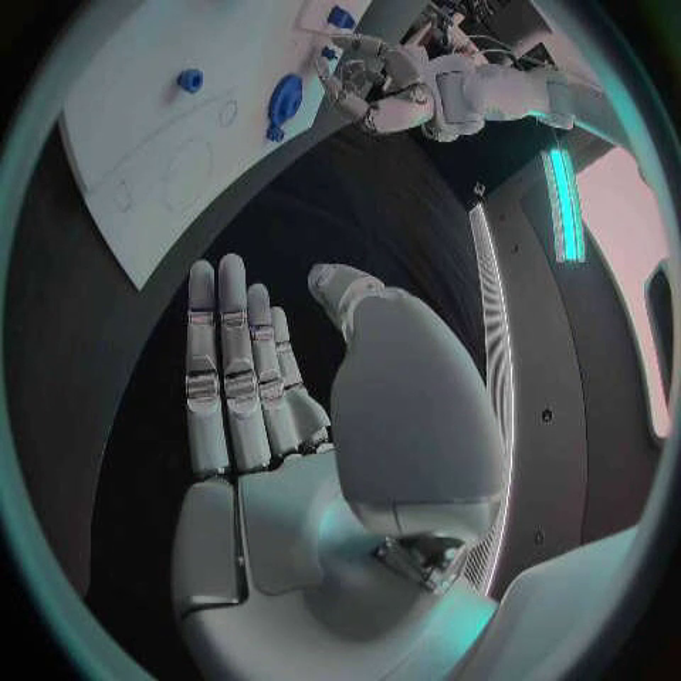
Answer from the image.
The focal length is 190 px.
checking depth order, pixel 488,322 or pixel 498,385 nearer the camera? pixel 498,385
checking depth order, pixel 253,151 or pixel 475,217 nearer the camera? pixel 253,151
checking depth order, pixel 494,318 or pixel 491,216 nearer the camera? pixel 494,318
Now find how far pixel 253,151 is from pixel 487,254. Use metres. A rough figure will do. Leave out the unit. 3.2
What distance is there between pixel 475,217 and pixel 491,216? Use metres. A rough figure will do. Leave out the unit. 0.3
